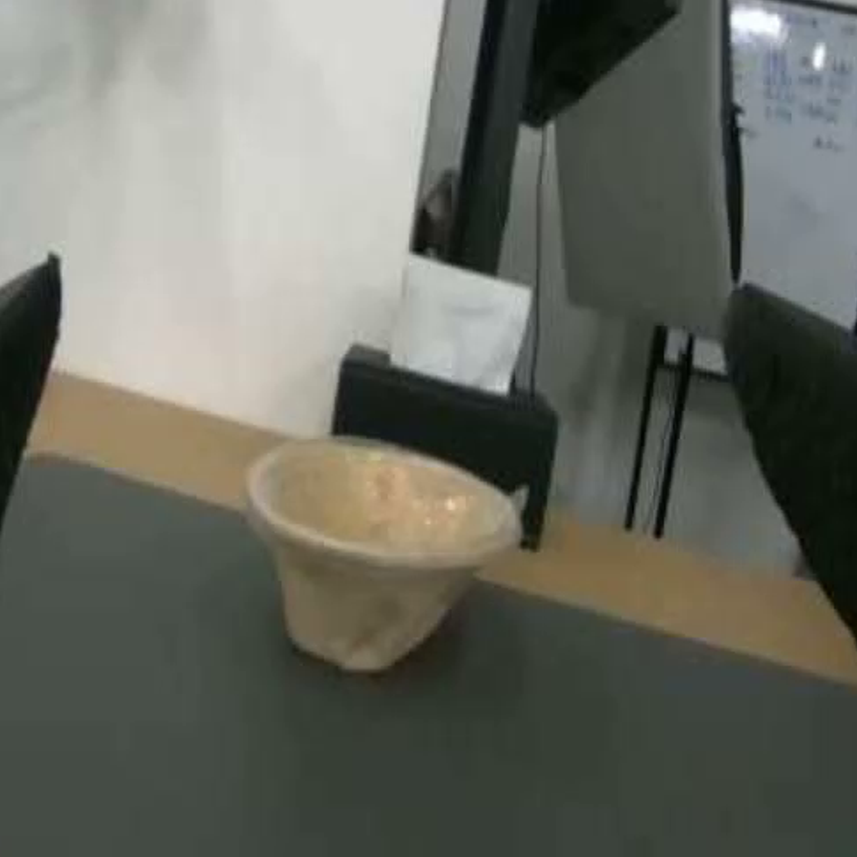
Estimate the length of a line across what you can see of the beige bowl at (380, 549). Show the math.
Actual size ≈ 13.1 cm
Edge pixels: (277, 448), (445, 613)
Size in the image = √((445 − 277)² + (613 − 448)²) = 235 px
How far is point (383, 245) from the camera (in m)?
0.933
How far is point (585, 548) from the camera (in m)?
0.806
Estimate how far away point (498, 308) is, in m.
0.834
